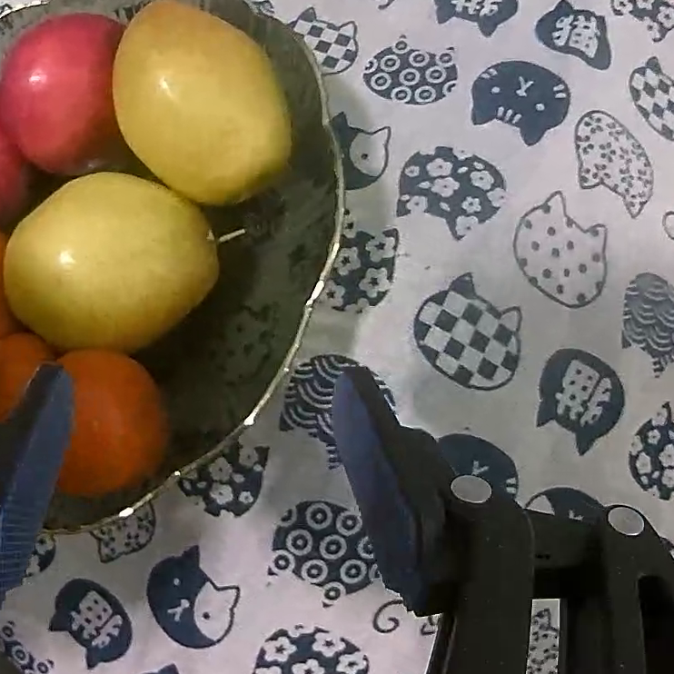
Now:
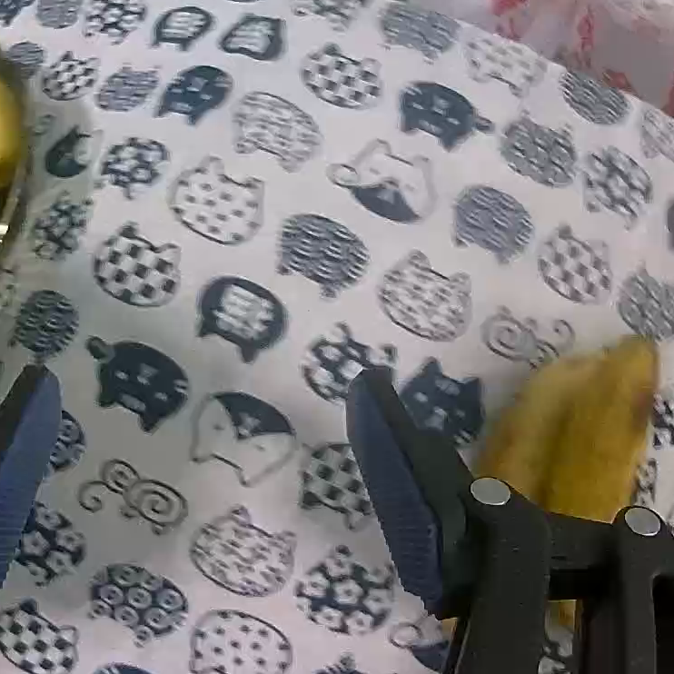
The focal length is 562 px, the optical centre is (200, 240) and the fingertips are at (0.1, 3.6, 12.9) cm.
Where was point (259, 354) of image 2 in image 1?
[593, 443]
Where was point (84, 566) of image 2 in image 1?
out of view
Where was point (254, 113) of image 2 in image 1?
[596, 138]
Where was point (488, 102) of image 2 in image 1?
out of view
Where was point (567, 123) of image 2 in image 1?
out of view
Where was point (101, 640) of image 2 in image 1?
out of view
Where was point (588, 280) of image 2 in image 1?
out of view
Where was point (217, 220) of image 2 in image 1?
[563, 276]
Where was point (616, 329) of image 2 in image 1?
out of view
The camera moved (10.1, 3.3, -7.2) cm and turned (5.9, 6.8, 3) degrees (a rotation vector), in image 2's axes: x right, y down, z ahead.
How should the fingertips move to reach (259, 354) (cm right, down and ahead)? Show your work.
Same point in image 1: (593, 443)
Lens distortion: too large to triangulate
Estimated depth ≈ 23.4 cm
Right of the camera ≈ 2.5 cm
Down from the camera ≈ 4.9 cm
Offset = (right, down, depth) - fingertips = (2.5, 4.9, 23.4) - (0.1, 3.6, 12.9) = (2.4, 1.3, 10.5) cm
Between the fingers? no
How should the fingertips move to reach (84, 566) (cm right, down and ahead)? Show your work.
Same point in image 1: out of view, so can't triangulate
Estimated depth ≈ 20.9 cm
Right of the camera ≈ -5.0 cm
Down from the camera ≈ 14.1 cm
Offset = (right, down, depth) - fingertips = (-5.0, 14.1, 20.9) - (0.1, 3.6, 12.9) = (-5.1, 10.5, 8.0) cm
Between the fingers? no
